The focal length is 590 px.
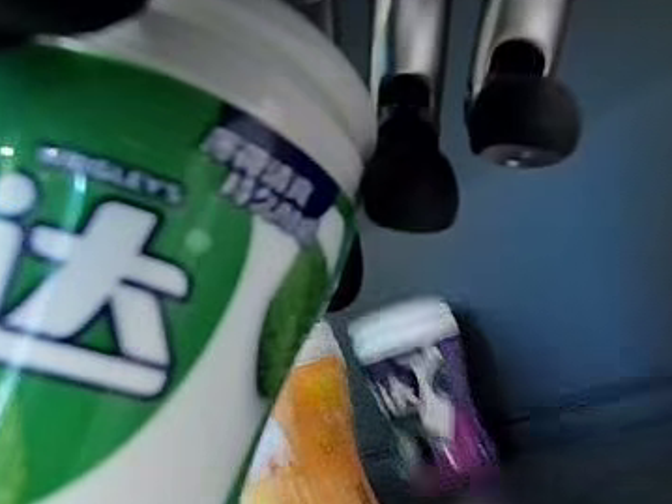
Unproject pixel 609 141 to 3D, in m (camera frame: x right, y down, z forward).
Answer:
(0.149, -0.060, 0.317)

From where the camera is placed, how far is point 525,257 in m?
0.352

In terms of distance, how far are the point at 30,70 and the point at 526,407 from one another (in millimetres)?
343

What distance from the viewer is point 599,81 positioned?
319mm

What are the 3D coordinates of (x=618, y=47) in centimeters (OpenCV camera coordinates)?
(15.3, -11.1, 31.3)

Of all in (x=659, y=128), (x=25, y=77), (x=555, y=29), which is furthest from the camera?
(x=659, y=128)

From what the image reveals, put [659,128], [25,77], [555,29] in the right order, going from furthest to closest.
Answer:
[659,128], [555,29], [25,77]

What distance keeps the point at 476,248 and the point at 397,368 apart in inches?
3.65

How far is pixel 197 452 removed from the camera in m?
0.064

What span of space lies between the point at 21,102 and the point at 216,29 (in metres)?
0.021

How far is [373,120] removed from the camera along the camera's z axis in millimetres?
84

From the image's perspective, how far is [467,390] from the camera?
34.6 cm

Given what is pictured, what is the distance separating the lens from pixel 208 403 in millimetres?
65

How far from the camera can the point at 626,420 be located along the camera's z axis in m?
0.306

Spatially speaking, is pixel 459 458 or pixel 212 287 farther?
pixel 459 458

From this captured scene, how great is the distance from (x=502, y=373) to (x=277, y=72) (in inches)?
12.96

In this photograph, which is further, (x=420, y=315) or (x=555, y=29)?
(x=420, y=315)

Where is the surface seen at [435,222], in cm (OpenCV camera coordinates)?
(1.9, -0.6, 11.4)

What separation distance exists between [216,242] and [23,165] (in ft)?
0.067

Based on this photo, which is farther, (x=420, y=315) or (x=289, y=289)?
(x=420, y=315)

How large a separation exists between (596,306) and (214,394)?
303mm

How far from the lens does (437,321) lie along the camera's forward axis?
1.135ft

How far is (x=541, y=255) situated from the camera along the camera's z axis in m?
0.344
